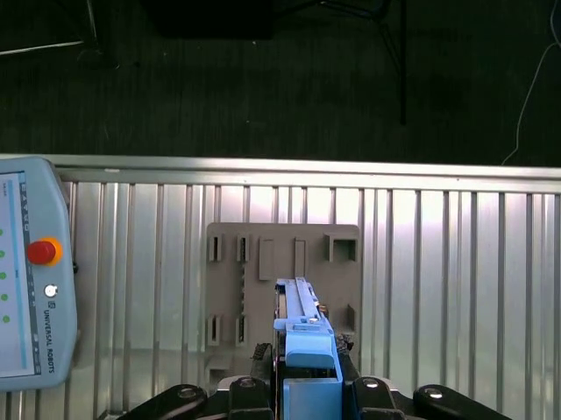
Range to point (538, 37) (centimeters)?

131.8 centimeters.

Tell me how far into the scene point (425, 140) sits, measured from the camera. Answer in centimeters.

129.5 centimeters.

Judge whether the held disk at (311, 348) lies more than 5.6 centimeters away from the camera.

Yes.

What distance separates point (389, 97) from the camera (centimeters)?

129.7 centimeters.

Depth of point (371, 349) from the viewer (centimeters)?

47.6 centimeters.

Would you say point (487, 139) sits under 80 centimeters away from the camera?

No.

